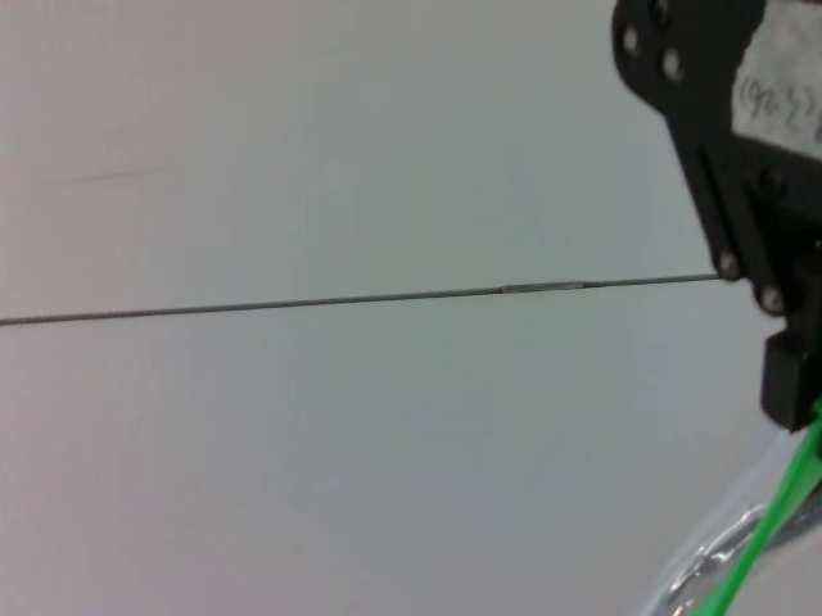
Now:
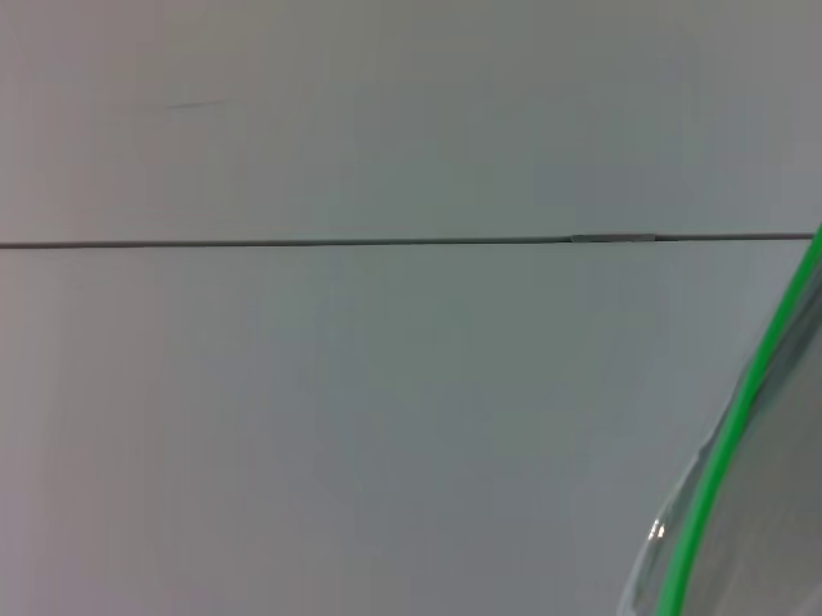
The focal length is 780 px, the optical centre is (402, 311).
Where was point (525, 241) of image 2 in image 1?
[458, 294]
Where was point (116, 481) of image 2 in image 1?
[50, 567]
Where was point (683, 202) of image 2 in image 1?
[608, 248]
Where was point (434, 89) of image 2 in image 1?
[360, 149]
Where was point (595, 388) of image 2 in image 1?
[535, 437]
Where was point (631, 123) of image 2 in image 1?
[552, 175]
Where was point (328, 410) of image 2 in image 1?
[268, 477]
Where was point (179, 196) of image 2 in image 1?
[106, 267]
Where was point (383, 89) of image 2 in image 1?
[309, 151]
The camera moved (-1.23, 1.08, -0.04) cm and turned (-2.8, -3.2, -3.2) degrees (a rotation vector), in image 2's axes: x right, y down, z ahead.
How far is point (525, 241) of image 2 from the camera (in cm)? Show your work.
In image 1: (458, 294)
Lens distortion: small
With the camera's turn undone = (458, 294) rotated by (2.8, 3.2, 3.2) degrees = (504, 260)
Disparity in x = 504 - 525 = -21 px
Pixels from centre = 504 - 402 = 102 px
Depth = (focal length * move right - pixels from centre * move ahead) / disparity = (780 * (-1.23) - 102 * (-0.04)) / (-21) = (-959.4 - (-4.08)) / (-21) = -955.32 / (-21) = 45.5 cm
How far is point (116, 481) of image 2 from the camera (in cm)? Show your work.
In image 1: (50, 567)
Lens distortion: small
With the camera's turn undone = (50, 567) rotated by (2.8, 3.2, 3.2) degrees = (94, 502)
Disparity in x = 94 - 116 = -22 px
Pixels from centre = 94 - 402 = -308 px
Depth = (focal length * move right - pixels from centre * move ahead) / disparity = (780 * (-1.23) - (-308) * (-0.04)) / (-22) = (-959.4 - 12.32) / (-22) = -971.72 / (-22) = 44.2 cm
